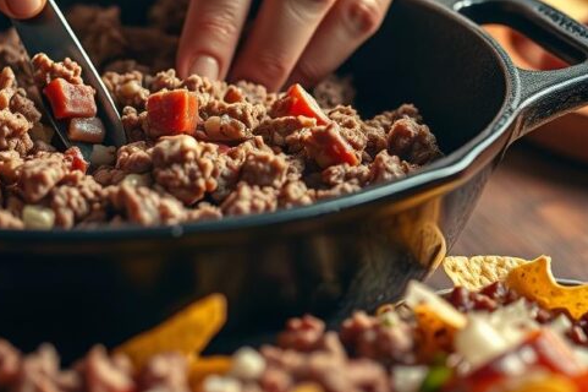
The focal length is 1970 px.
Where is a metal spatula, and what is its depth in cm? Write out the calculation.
Location: (60, 49)
Edges: (38, 14), (114, 145)
Size in the image = √((114 - 38)² + (145 - 14)²) = 151 px
Actual size ≈ 5.2 cm
Depth = focal length · actual size / size in the image = 1970 · 5.2 / 151 = 67.8 cm
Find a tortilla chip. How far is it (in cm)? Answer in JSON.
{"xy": [575, 294], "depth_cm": 60.6}
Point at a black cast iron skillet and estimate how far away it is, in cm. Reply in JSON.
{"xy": [51, 266], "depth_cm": 53.7}
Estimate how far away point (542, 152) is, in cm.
80.9
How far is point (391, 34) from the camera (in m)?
0.729
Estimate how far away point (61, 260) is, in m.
0.535
